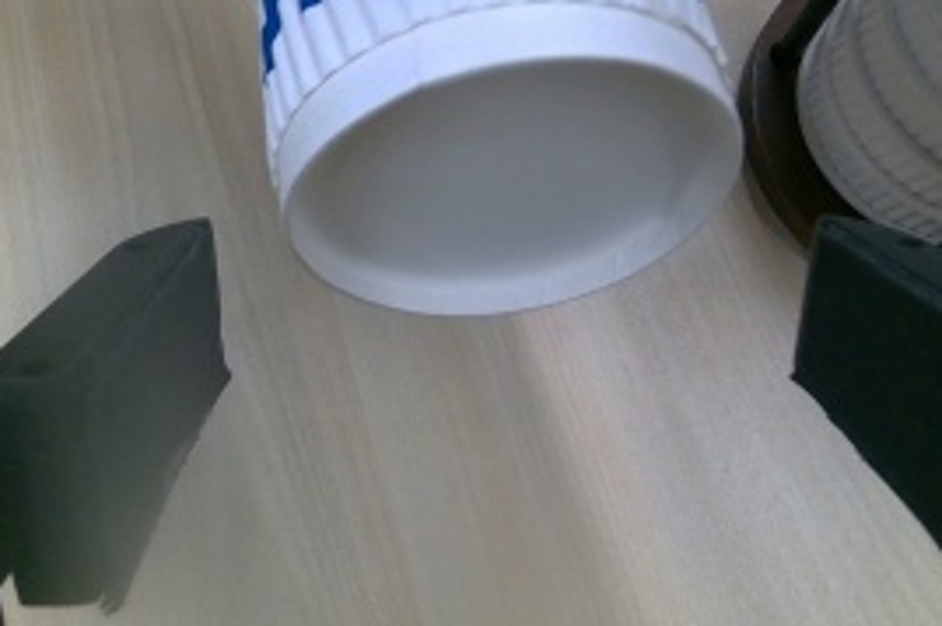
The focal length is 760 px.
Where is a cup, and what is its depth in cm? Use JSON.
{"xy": [506, 127], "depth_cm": 9.0}
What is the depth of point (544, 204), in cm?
10.3
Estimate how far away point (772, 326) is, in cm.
19.5
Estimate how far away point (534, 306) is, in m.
0.114
